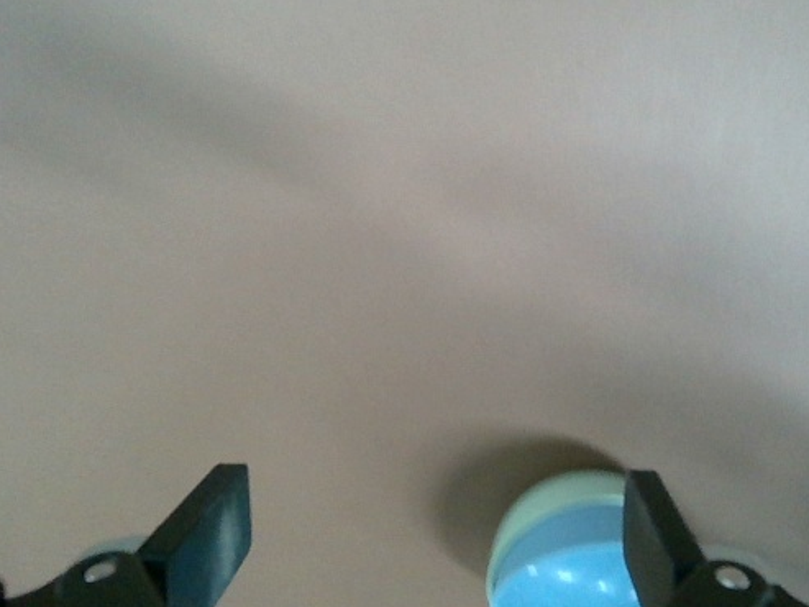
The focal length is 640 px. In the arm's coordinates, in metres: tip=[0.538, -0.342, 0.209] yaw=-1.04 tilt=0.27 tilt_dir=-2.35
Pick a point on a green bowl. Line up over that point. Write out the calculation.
Green bowl: at (525, 512)
Where the gripper would land: (432, 245)
Error right in the image ≈ 0.050 m
Error up in the image ≈ -0.165 m
Image right, in the arm's axes = (cos(yaw), sin(yaw)) = (cos(-1.04), sin(-1.04)) = (0.506, -0.862)
Image up, in the arm's axes = (-sin(yaw), cos(yaw)) = (0.862, 0.506)
Move = error right × image right + error up × image up = 0.050 × (0.506, -0.862) + (-0.165) × (0.862, 0.506) = (-0.117, -0.127) m
New position = tip + move = (0.538, -0.342) + (-0.117, -0.127) = (0.421, -0.469) m
Distance to move = √((-0.117)² + (-0.127)²) = 0.173 m
Lined up before moving (within 0.02 m)? 0.173 ≥ 0.02, so no
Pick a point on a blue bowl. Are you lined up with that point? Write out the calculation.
Blue bowl: at (563, 604)
Where the gripper would land: (432, 245)
Error right in the image ≈ 0.075 m
Error up in the image ≈ -0.241 m
Image right, in the arm's axes = (cos(yaw), sin(yaw)) = (cos(-1.04), sin(-1.04)) = (0.506, -0.862)
Image up, in the arm's axes = (-sin(yaw), cos(yaw)) = (0.862, 0.506)
Move = error right × image right + error up × image up = 0.075 × (0.506, -0.862) + (-0.241) × (0.862, 0.506) = (-0.170, -0.187) m
New position = tip + move = (0.538, -0.342) + (-0.170, -0.187) = (0.368, -0.529) m
Distance to move = √((-0.170)² + (-0.187)²) = 0.253 m
Lined up (within 0.02 m)? 0.253 ≥ 0.02, so no
